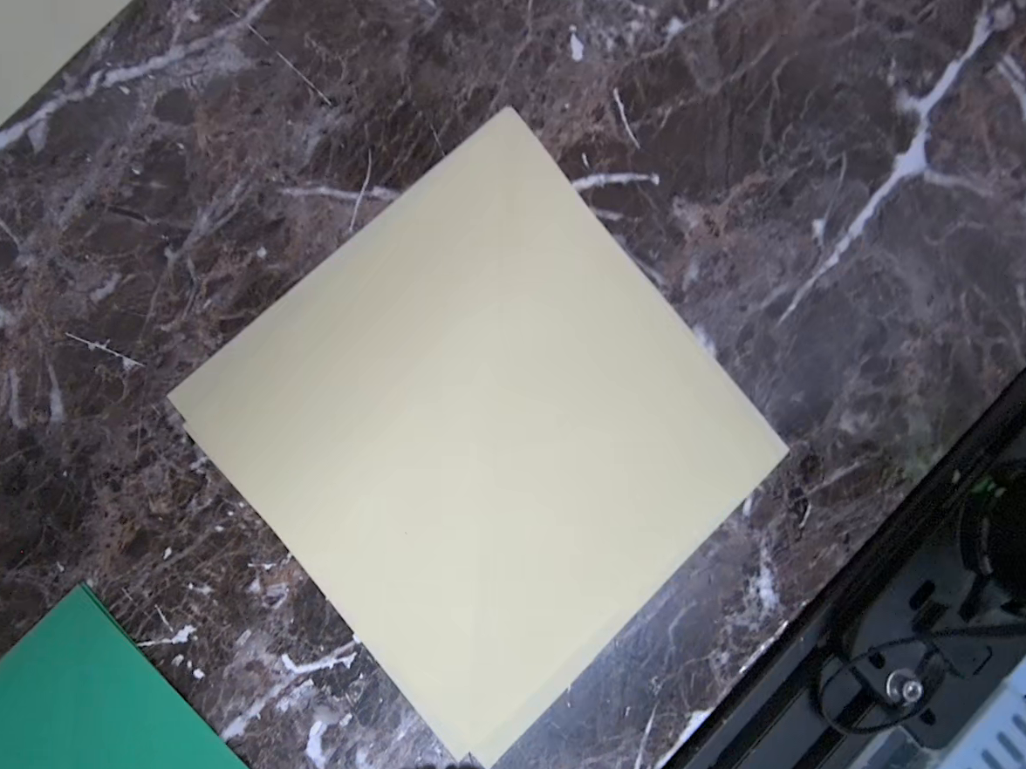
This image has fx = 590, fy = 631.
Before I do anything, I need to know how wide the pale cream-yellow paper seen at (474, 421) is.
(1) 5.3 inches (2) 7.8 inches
2
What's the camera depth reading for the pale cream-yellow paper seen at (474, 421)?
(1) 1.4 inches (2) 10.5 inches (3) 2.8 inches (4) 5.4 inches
2
